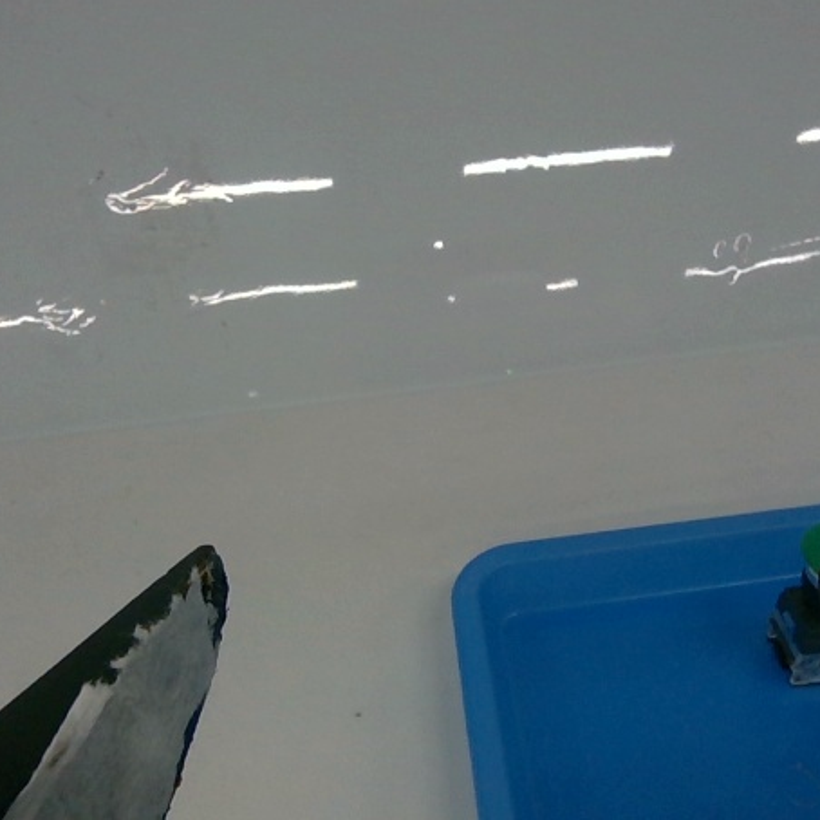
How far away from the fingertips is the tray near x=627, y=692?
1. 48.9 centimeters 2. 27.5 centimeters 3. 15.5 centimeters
2.
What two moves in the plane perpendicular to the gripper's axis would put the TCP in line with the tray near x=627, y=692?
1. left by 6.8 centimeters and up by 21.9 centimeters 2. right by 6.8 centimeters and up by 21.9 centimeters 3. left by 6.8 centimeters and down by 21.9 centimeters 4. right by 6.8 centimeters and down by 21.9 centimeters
4.
